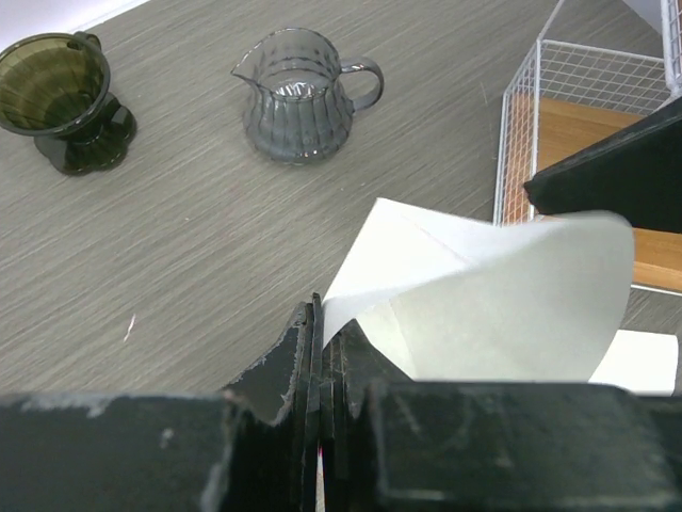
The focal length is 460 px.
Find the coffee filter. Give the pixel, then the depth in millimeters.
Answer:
(500,299), 152 millimeters

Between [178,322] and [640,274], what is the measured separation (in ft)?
1.42

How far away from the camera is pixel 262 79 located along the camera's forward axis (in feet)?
1.32

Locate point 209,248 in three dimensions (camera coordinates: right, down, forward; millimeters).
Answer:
(-125, -7, 435)

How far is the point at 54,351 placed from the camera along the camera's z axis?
39.7 centimetres

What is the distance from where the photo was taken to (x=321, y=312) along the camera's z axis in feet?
0.43

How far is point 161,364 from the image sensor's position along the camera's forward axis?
15.68 inches

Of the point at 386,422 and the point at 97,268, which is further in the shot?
the point at 97,268

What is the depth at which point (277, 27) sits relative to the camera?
0.52m

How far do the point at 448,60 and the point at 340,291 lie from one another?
1.511ft

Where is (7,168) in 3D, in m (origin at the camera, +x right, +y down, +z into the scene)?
(-0.333, -0.088, 0.450)

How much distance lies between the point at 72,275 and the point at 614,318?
1.419ft

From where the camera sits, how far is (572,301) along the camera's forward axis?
0.477 ft

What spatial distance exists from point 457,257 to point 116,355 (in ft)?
1.17

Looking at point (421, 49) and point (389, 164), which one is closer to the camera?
point (389, 164)

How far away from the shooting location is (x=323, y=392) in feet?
0.27

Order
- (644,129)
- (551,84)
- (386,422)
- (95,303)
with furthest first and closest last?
1. (551,84)
2. (95,303)
3. (644,129)
4. (386,422)

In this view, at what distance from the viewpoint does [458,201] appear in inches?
18.34
